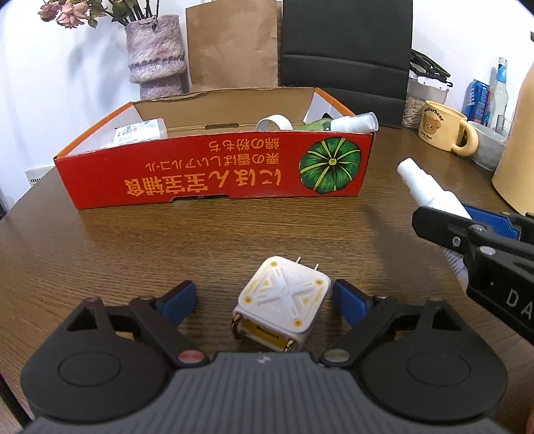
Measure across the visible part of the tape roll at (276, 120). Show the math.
Actual span: about 4.3 cm
Edge pixels: (257, 122), (290, 122)
Span in the image = 290 - 257 = 33 px
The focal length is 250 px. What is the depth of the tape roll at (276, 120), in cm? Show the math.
Distance = focal length * actual span / span in the image = 250 * 4.3 / 33 = 32.6 cm
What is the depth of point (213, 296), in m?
0.160
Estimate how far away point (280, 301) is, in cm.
11.9
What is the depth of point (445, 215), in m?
0.109
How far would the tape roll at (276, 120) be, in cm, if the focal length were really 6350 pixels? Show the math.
Distance = focal length * actual span / span in the image = 6350 * 4.3 / 33 = 827.4 cm
